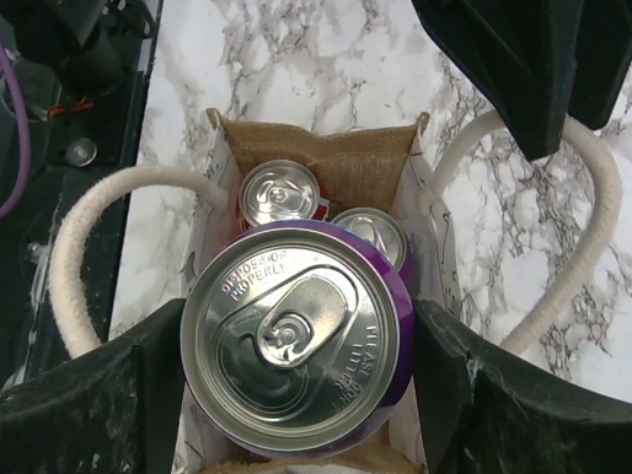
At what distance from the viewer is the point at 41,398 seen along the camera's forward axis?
75 mm

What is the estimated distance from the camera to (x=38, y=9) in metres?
0.37

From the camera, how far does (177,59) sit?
50.9 cm

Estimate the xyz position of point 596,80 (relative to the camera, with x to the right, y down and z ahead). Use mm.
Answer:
(110, -61, 187)

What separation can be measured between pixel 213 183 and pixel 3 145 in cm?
32.1

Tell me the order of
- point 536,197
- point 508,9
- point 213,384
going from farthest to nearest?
1. point 536,197
2. point 508,9
3. point 213,384

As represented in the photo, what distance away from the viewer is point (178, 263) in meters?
0.43

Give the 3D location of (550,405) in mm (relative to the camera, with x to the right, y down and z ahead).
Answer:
(33, 24, 67)

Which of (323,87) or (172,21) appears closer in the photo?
(323,87)

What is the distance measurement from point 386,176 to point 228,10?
1.017 ft

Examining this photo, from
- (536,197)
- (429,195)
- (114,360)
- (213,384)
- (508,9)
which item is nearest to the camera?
(114,360)

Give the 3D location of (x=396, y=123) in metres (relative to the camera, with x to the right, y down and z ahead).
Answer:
(0.078, -0.110, 0.469)

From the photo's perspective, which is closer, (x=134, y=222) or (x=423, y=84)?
(x=134, y=222)

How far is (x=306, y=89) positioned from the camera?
488 mm

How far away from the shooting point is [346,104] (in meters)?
0.48

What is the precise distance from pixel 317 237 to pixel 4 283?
1.378 ft

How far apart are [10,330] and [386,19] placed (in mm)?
470

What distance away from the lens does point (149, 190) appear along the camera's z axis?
18.07 inches

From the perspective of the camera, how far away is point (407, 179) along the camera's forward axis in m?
0.32

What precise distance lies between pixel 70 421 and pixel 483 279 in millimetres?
388

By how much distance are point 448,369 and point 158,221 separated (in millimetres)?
390

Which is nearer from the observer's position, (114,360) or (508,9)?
(114,360)

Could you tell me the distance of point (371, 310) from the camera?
0.12 m
